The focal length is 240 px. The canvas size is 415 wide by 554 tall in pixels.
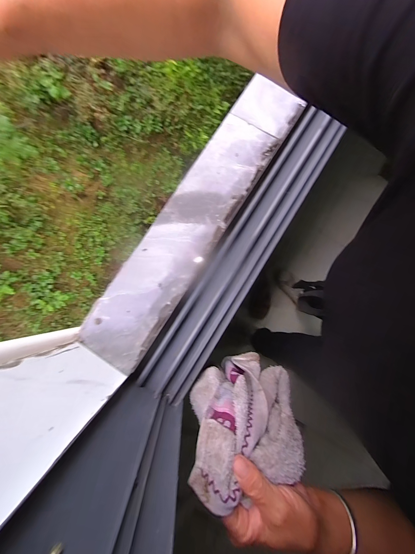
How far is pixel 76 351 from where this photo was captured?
33.4cm

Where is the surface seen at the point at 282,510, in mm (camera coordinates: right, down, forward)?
(65, 202, 205)

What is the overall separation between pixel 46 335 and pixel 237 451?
3.447 feet

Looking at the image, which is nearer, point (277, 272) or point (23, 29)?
point (23, 29)

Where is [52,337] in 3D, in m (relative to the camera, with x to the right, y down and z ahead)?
(-0.652, 0.255, 0.995)

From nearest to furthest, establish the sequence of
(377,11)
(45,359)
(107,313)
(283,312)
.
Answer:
(377,11)
(45,359)
(107,313)
(283,312)

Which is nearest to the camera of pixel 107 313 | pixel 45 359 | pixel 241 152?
pixel 45 359

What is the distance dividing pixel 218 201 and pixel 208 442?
34.0cm

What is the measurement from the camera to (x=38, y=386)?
22.7 cm

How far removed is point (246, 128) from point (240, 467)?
49.3 centimetres

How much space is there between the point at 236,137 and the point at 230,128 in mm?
22

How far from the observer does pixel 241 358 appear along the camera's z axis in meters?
0.40

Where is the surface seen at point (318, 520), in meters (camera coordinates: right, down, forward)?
(0.103, 0.226, 0.220)

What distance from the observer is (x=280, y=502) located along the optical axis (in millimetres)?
209

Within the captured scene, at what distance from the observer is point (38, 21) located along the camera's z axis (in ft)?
0.60

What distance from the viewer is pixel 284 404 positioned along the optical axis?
0.31 m

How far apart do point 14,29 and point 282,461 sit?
436 mm

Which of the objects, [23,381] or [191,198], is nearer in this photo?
[23,381]

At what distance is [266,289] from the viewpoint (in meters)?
1.26

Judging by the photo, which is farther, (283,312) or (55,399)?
(283,312)

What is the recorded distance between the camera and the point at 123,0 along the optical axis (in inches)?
7.00

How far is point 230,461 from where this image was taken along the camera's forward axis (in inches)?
8.50

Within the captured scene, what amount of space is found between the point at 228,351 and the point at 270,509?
93.1 cm
